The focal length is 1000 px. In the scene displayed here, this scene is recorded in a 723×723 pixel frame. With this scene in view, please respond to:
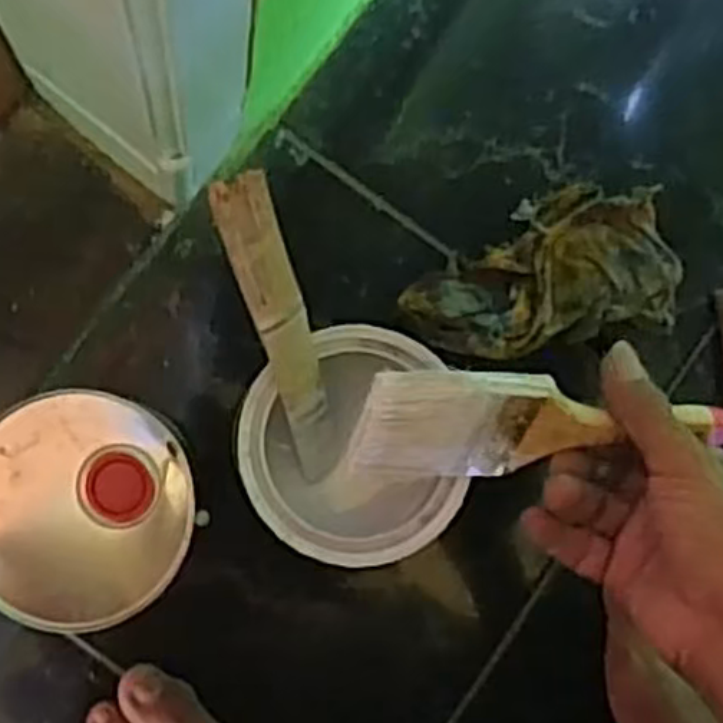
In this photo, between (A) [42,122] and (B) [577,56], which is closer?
(A) [42,122]

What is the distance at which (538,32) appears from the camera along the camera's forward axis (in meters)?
0.60

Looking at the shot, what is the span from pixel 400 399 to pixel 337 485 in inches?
5.25

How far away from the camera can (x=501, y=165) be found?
599 millimetres

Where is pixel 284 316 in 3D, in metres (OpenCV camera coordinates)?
(-0.032, -0.019, 0.409)

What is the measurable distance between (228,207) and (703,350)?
0.36 m

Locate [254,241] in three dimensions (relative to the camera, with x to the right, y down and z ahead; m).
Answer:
(-0.040, -0.044, 0.367)

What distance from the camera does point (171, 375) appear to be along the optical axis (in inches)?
22.09

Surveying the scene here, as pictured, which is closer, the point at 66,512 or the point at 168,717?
the point at 66,512

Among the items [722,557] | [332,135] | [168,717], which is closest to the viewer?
[722,557]

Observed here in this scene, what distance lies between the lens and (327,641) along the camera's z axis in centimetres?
57.4

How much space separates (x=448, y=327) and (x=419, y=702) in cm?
21.1

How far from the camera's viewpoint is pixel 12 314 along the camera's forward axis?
1.741ft

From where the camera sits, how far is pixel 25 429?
0.41 meters

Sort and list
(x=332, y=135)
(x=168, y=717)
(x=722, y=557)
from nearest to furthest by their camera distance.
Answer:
1. (x=722, y=557)
2. (x=168, y=717)
3. (x=332, y=135)

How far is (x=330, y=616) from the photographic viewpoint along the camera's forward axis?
0.58 meters

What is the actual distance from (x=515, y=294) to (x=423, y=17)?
0.576ft

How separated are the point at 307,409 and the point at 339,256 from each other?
142mm

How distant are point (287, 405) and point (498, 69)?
0.27 m

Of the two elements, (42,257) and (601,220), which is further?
(601,220)

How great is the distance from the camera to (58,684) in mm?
543

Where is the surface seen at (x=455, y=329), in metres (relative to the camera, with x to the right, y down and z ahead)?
(0.052, -0.018, 0.570)

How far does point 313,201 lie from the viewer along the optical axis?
579mm
